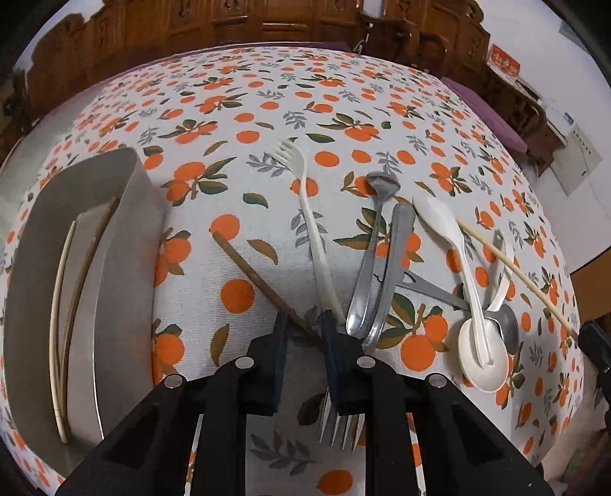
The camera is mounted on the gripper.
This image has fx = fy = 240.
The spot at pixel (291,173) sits 180 mm from the camera.
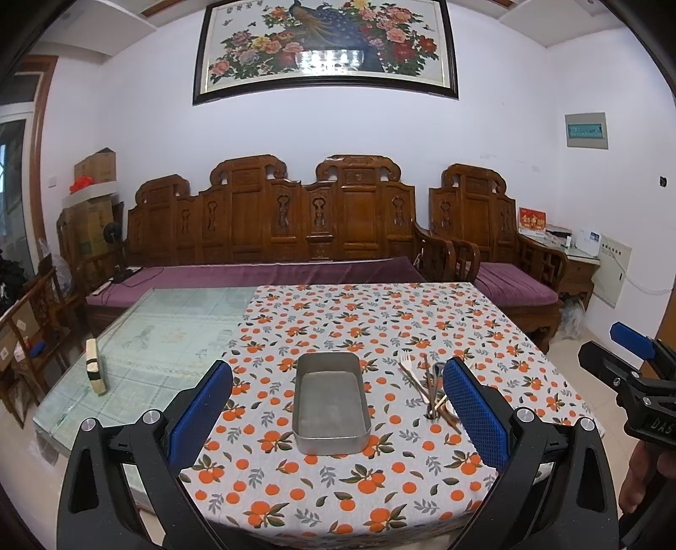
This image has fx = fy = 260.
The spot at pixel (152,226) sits 1520 mm from the camera.
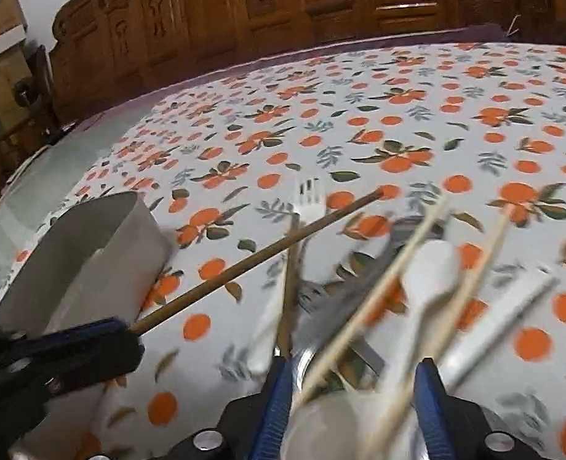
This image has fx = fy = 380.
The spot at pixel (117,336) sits 129 mm from the camera.
